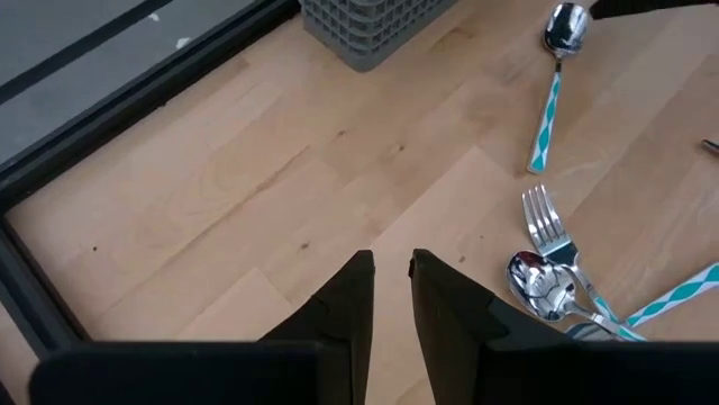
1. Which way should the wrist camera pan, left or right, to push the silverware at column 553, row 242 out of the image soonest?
Left.
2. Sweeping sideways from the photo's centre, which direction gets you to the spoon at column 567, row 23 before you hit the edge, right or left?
Right.
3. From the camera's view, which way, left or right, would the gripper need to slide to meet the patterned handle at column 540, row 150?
Right.
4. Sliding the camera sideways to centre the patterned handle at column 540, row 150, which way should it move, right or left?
Right.
